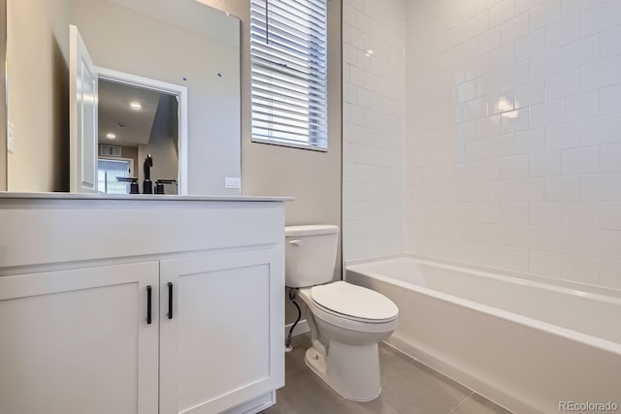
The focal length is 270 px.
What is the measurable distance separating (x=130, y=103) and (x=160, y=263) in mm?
914

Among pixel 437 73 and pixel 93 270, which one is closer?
pixel 93 270

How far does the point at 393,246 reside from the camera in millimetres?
2324

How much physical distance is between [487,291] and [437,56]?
5.90ft

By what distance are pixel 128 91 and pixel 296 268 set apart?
1236mm

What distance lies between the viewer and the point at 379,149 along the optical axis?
2.24 meters

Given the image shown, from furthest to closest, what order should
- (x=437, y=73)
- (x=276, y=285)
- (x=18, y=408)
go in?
1. (x=437, y=73)
2. (x=276, y=285)
3. (x=18, y=408)

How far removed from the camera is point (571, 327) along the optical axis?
1.44 meters

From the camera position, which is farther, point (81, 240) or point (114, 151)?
point (114, 151)

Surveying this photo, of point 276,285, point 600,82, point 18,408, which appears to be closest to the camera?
point 18,408

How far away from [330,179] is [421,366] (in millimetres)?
1285

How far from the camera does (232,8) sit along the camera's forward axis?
159cm

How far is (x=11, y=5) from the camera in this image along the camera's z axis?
0.87 metres

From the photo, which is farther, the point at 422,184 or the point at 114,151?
the point at 422,184

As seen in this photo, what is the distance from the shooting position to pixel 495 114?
1.81 meters

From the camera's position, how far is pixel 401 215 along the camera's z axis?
238 centimetres

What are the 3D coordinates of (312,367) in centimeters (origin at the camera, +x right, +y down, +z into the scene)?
(1, 90, 150)

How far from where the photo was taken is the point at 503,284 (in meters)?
1.73

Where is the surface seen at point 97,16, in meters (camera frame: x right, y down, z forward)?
(-0.98, -0.87, 1.24)

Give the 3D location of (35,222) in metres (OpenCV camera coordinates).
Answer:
(-0.72, 0.04, 0.70)

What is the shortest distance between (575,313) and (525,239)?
0.45m

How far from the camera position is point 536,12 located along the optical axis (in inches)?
63.7

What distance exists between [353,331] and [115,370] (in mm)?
869
